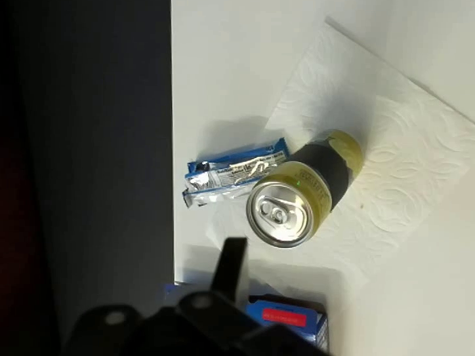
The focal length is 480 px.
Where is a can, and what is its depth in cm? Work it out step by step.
Location: (297, 194)
Edges: (285, 161), (328, 214)
Span in pixels = sqrt((328 - 285)^2 + (214 - 161)^2) = 68 px
True span ≈ 5.2 cm
Depth = focal length * true span / span in pixels = 480 * 5.2 / 68 = 36.7 cm
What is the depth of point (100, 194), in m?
0.904
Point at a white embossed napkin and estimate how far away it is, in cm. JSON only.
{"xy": [350, 94], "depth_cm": 44.1}
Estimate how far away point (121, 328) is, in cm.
10.3
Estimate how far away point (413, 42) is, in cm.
40.6
